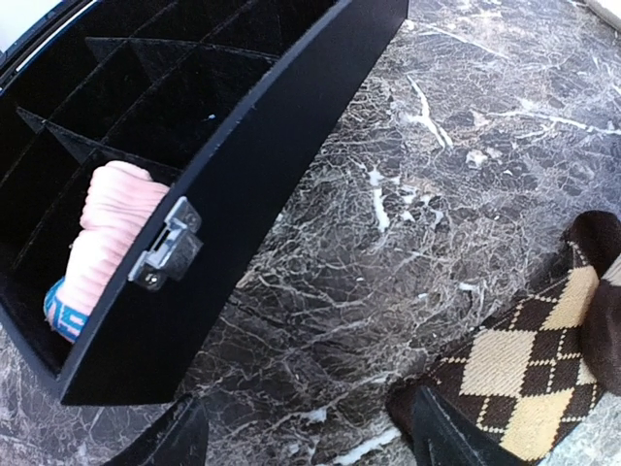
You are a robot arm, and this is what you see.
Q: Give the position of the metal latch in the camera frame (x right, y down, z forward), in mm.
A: (-39, 6, 93)
